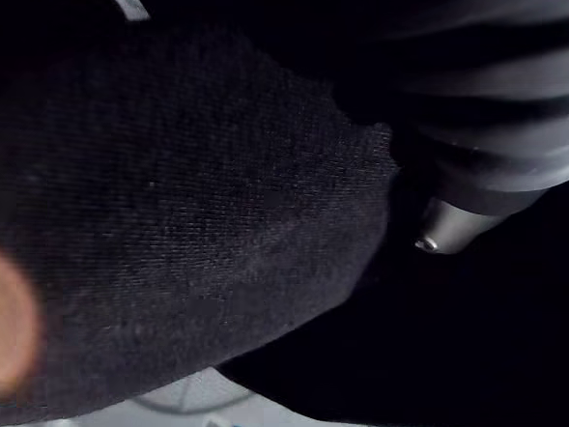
[INFO] the cloth @ [178, 217] range from camera: 7 cm
[INFO] depth to point [263, 199]: 7 cm
[INFO] point [357, 161] distance from lens: 7 cm
[INFO] point [34, 404] camera range: 7 cm
[INFO] depth at point [26, 273]: 7 cm
[INFO] point [114, 194] range from camera: 7 cm
[INFO] line length the cloth @ [178, 217] to point [357, 161]: 5 cm
